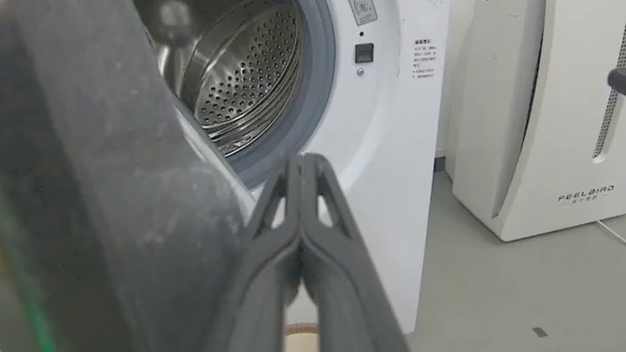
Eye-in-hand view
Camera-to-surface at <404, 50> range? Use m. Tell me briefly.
Depth: 0.510 metres.
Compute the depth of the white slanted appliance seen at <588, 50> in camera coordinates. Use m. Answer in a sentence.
I'd estimate 0.771 metres.
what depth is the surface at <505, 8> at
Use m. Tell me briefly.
Roughly 0.810 metres.
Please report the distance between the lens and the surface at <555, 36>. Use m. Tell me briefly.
Depth: 0.742 metres.
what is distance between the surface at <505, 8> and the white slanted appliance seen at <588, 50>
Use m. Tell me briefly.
Approximately 0.160 metres.
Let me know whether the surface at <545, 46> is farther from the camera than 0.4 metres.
yep
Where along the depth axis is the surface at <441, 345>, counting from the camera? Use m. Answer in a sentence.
It's roughly 0.759 metres from the lens.
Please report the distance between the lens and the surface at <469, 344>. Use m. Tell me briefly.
0.761 metres from the camera.
